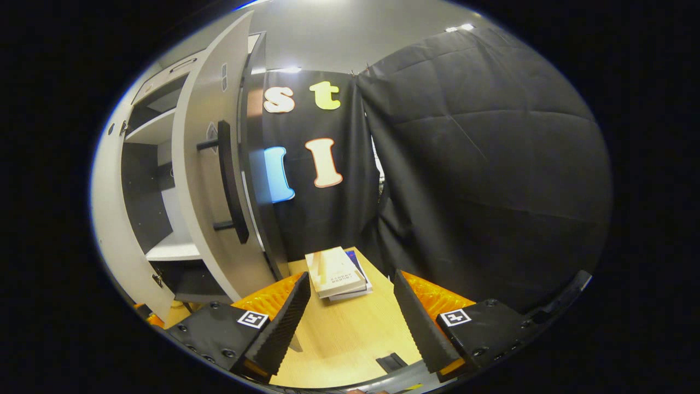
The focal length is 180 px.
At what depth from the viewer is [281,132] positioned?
2.667 ft

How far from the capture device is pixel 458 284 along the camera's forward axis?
2.130 feet

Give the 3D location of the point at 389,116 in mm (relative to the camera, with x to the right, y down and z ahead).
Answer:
(201, -502, 800)

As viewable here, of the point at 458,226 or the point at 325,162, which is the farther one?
the point at 325,162

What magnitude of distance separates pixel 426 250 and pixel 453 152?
1.805 ft

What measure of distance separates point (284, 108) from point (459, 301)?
3.524ft

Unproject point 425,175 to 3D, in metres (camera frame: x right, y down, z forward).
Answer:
(0.340, -0.133, 0.736)

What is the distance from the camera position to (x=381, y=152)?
963 millimetres

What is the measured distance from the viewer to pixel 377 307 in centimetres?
53.7

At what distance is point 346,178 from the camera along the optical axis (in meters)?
1.026

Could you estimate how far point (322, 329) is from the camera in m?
0.432

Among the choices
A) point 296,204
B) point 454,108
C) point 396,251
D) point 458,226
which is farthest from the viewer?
point 396,251

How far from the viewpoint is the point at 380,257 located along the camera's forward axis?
1.166m

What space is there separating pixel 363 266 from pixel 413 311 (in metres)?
0.794

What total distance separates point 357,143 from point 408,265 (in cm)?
92.4

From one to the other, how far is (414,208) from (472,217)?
1.034ft

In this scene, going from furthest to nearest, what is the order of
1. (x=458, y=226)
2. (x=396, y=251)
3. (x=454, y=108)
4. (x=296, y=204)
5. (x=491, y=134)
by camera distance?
1. (x=396, y=251)
2. (x=296, y=204)
3. (x=458, y=226)
4. (x=454, y=108)
5. (x=491, y=134)

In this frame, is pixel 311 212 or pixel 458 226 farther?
pixel 311 212

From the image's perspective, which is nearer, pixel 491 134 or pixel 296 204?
pixel 491 134

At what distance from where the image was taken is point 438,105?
53.2cm

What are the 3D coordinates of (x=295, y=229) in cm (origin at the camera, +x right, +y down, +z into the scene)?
(-29.9, 17.5, 89.4)

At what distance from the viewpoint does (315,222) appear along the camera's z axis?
952 mm

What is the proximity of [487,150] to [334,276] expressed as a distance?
0.744 meters
